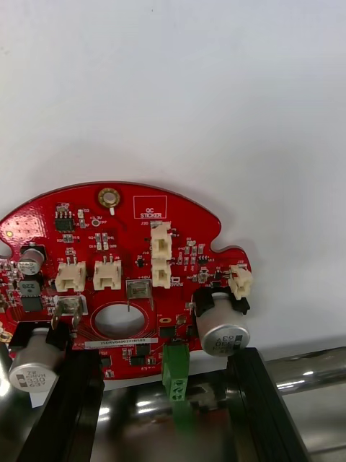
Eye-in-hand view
Length of the green block at 176,363 (longest side)?
I'd say 0.021 m.

Could you estimate how far the green block at 176,363 is from the camera?
About 0.108 m from the camera.

The board at 90,224 — depth?
Around 0.083 m.

